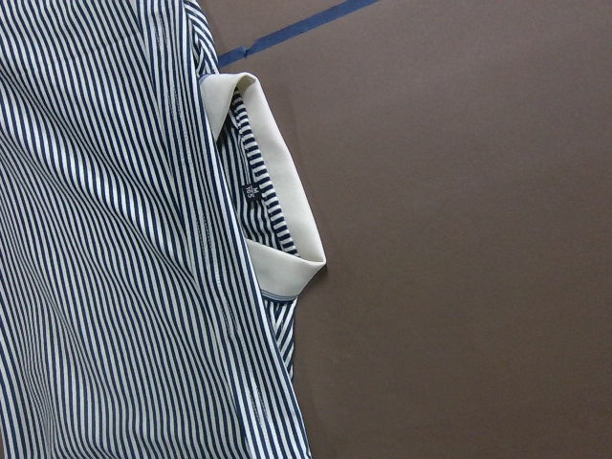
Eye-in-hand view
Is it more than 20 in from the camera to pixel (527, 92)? No.
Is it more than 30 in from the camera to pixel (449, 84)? No.
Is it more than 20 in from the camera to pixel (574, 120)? No.
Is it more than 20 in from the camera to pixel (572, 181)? No.
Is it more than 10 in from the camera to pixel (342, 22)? Yes.
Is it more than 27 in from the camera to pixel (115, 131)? No.
